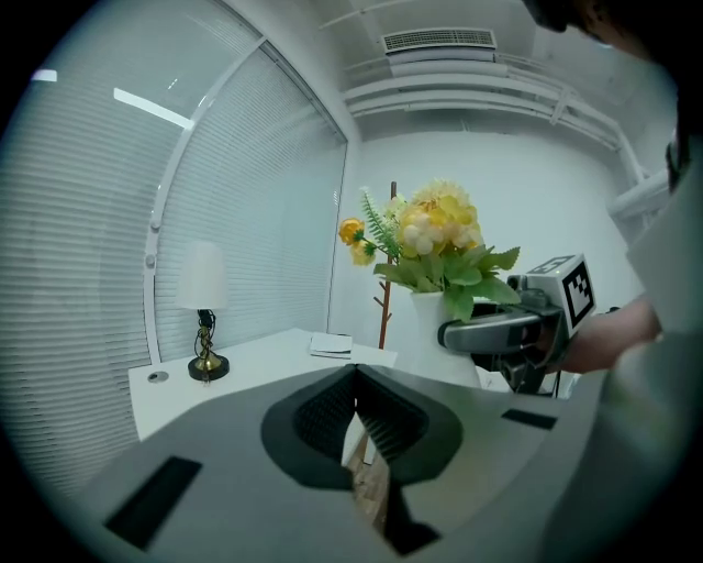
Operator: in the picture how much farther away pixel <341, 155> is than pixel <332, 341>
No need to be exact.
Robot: Close to 0.61 m.
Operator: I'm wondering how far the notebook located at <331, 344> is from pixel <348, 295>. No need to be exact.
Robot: Close to 0.86 m.
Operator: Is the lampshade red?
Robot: No, the lampshade is white.
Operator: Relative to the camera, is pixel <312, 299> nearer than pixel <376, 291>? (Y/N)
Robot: Y
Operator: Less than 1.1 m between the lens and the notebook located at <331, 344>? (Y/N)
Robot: Y
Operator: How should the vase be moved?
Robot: Grip it firmly and keep it upright.
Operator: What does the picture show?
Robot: A gripper's view of a white room where another hand-held gripper is at a vase of yellow flowers, with a lamp on a white desk by a window with blinds.
